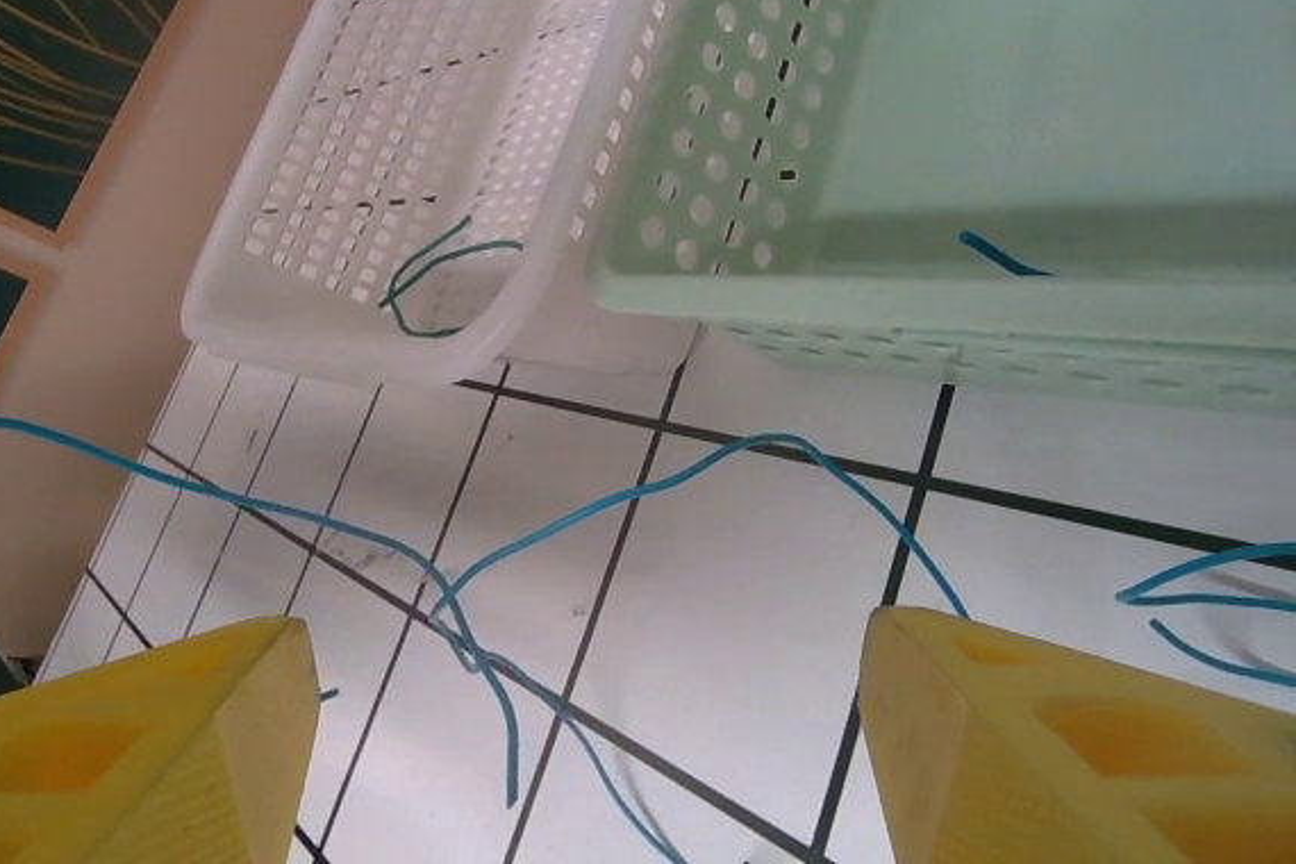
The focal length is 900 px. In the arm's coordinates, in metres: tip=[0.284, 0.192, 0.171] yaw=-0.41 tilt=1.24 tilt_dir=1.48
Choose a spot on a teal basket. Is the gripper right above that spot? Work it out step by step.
Teal basket: pixel (956, 5)
Going straight down, the gripper lands at: (1104, 825)
Offset right in the picture ≈ 0.041 m, after correcting for the viewing angle (in raw pixels, the point is left of the landing spot)
Offset up in the picture ≈ 0.238 m
Picture right, in the arm's axes = (cos(yaw), sin(yaw)) = (cos(-0.41), sin(-0.41)) = (0.917, -0.399)
Picture up, in the arm's axes = (-sin(yaw), cos(yaw)) = (0.399, 0.917)
Move = offset right * picture right + offset up * picture up = 0.041 * (0.917, -0.399) + 0.238 * (0.399, 0.917) = (0.133, 0.202) m
New position = tip + move = (0.284, 0.192) + (0.133, 0.202) = (0.417, 0.394) m
Length of the move = sqrt(0.133^2 + 0.202^2) = 0.242 m
Lined up (within 0.02 m)? 0.242 >= 0.02, so no
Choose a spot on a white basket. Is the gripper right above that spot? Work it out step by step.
White basket: pixel (444, 73)
Going straight down, the gripper lands at: (1104, 825)
Offset right in the picture ≈ -0.192 m
Offset up in the picture ≈ 0.376 m
Picture right, in the arm's axes = (cos(yaw), sin(yaw)) = (cos(-0.41), sin(-0.41)) = (0.917, -0.399)
Picture up, in the arm's axes = (-sin(yaw), cos(yaw)) = (0.399, 0.917)
Move = offset right * picture right + offset up * picture up = -0.192 * (0.917, -0.399) + 0.376 * (0.399, 0.917) = (-0.026, 0.421) m
New position = tip + move = (0.284, 0.192) + (-0.026, 0.421) = (0.258, 0.613) m
Length of the move = sqrt((-0.026)^2 + 0.421^2) = 0.422 m
Lined up (within 0.02 m)? 0.422 >= 0.02, so no
